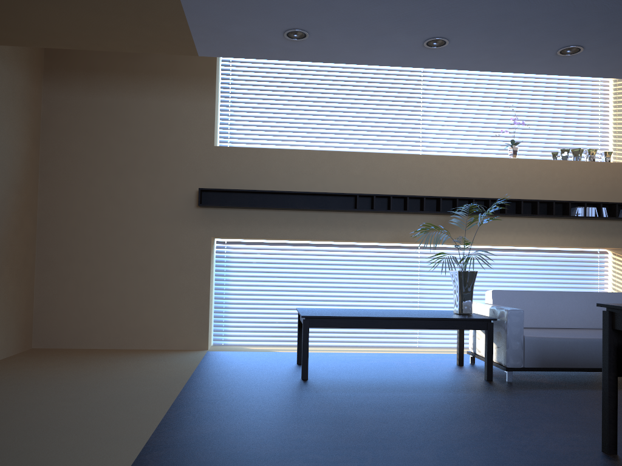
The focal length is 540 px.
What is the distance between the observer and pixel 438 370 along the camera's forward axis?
5.68m

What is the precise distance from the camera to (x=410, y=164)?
6919mm

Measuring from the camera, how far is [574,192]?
279 inches

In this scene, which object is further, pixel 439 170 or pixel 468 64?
pixel 439 170

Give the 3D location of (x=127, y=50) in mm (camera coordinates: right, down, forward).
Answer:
(-1694, -1819, 4980)

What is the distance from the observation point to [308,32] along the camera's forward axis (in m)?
4.50

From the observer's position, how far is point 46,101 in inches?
259

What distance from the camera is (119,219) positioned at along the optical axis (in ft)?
21.7

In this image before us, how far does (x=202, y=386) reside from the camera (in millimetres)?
4684

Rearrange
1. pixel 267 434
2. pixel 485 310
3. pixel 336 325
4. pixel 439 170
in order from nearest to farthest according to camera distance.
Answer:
pixel 267 434
pixel 336 325
pixel 485 310
pixel 439 170

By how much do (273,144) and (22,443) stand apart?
4.85 meters

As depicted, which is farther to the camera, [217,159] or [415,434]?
[217,159]

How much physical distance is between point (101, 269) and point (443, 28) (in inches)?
185

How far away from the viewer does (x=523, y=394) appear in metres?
4.69

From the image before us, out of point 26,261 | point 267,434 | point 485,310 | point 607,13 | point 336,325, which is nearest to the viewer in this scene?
point 267,434

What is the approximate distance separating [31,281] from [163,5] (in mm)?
3925

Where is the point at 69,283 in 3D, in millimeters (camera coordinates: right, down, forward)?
(-2927, 435, 6529)

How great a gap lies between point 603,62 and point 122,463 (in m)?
5.15

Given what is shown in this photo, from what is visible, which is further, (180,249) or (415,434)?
(180,249)

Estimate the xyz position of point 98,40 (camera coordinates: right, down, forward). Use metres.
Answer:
(-1.88, -1.83, 4.77)

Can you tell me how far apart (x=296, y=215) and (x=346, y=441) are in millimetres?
3830

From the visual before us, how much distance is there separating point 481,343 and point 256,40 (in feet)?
12.5

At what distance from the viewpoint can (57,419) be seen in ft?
11.9
